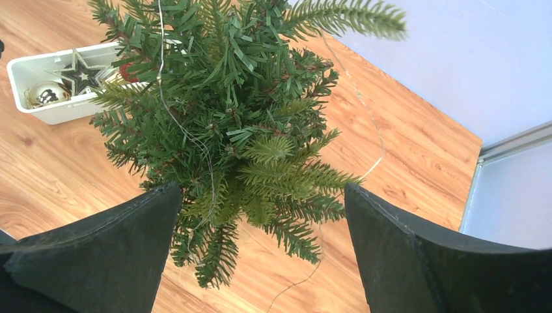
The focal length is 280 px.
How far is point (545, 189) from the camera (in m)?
0.52
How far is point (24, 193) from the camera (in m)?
0.42
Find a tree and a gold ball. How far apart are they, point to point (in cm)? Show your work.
Tree: pixel (217, 130), depth ≈ 15.0 cm
Gold ball: pixel (49, 92), depth ≈ 43.9 cm
Difference across the image ≈ 33.7 cm
Depth difference = 43.9 - 15.0 = 28.9 cm
Total distance = sqrt(difference across the image^2 + depth difference^2) = sqrt(33.7^2 + 28.9^2) = 44.4 cm
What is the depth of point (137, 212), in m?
0.10
